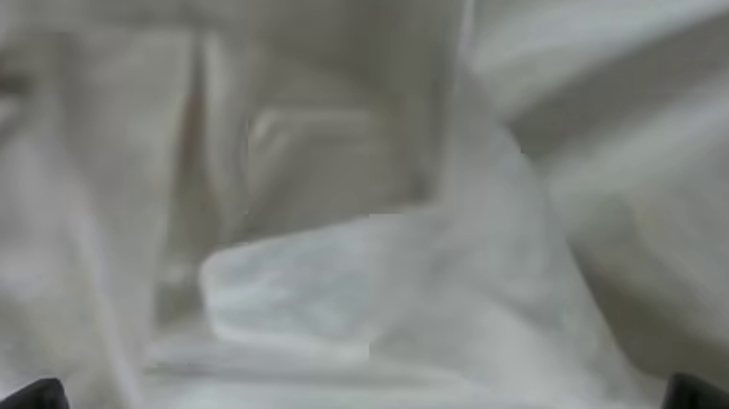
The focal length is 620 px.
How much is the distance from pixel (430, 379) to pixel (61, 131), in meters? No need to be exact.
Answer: Around 0.11 meters, point to point.
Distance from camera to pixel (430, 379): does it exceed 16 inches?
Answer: No.
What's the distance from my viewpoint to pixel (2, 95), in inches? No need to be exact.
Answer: 5 inches or so.
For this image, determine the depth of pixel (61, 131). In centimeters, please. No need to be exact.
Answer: 13 centimeters, roughly.
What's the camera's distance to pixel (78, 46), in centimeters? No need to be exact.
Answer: The camera is 13 centimeters from pixel (78, 46).
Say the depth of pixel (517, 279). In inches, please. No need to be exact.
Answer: Looks like 6 inches.
